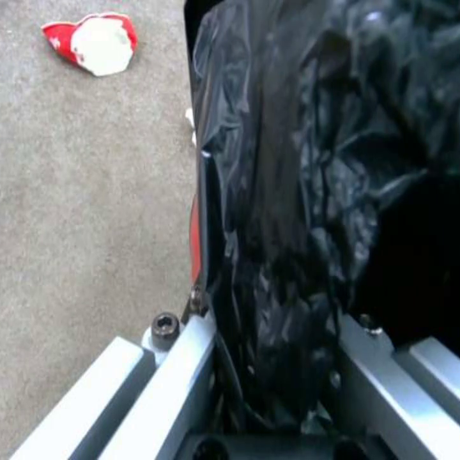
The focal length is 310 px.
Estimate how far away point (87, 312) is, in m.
0.41
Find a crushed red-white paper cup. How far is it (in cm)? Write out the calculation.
Pixel: (92, 45)
Endpoints: (57, 53), (137, 37)
Apparent span = sqrt((137 - 57)^2 + (53 - 37)^2) = 82 px
True span: about 14.3 cm
Distance = focal length * true span / apparent span = 310 * 14.3 / 82 = 54.1 cm
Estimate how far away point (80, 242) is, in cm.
44.1
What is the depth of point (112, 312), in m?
0.41
